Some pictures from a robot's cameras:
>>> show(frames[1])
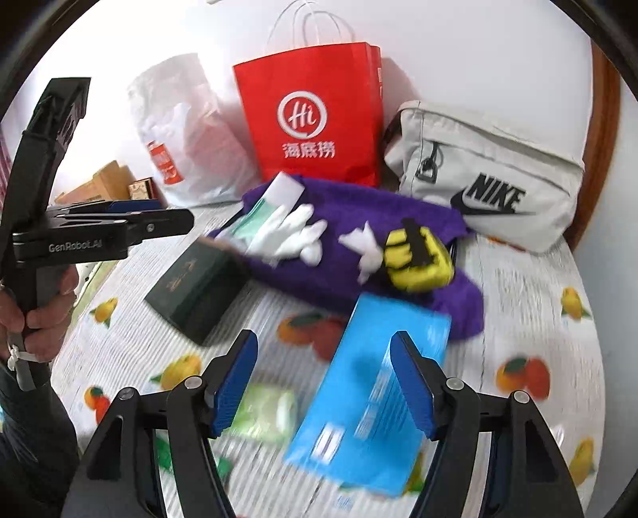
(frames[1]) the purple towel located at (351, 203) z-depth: 39.6 cm.
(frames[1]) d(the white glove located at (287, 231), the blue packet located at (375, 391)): 23.1 cm.
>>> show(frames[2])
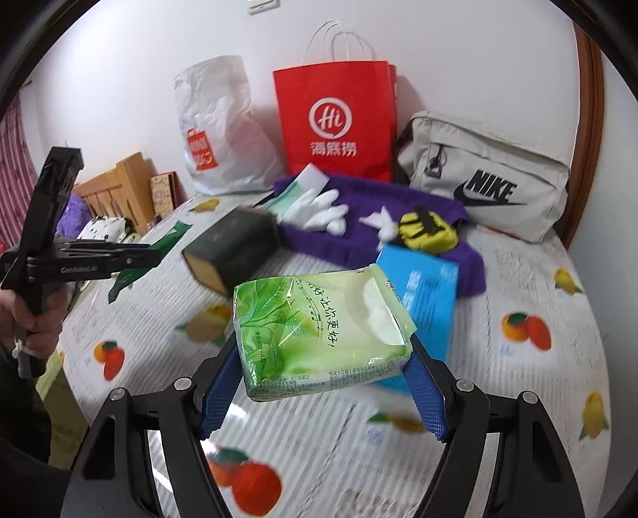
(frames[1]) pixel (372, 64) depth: 26.4 cm.
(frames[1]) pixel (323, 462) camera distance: 12.8 cm.
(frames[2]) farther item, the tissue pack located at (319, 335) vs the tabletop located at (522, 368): The tabletop.
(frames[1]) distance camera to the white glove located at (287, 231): 32.2 cm.
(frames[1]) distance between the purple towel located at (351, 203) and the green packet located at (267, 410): 33.0 cm.
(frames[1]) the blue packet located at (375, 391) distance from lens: 15.7 cm.
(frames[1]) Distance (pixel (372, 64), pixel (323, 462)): 46.3 cm.
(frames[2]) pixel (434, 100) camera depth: 40.1 cm.
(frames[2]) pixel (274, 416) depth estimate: 18.7 cm.
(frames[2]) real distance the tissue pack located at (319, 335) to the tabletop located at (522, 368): 24.4 cm.
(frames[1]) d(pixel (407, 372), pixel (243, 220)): 31.1 cm.
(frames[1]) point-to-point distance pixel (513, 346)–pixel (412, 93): 44.3 cm.
